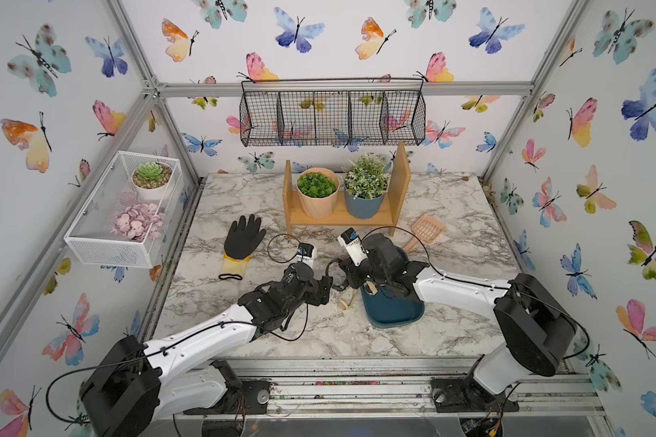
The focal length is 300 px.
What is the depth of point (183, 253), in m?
1.018
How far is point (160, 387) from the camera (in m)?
0.411
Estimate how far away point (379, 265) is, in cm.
69.9
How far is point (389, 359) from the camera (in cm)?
82.8
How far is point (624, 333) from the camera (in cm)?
67.8
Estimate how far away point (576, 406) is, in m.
0.744
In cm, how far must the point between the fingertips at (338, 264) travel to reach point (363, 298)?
11.6
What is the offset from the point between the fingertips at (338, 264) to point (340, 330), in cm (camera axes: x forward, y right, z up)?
-1.2, 0.5, -18.2
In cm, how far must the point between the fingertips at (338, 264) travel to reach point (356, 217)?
20.4
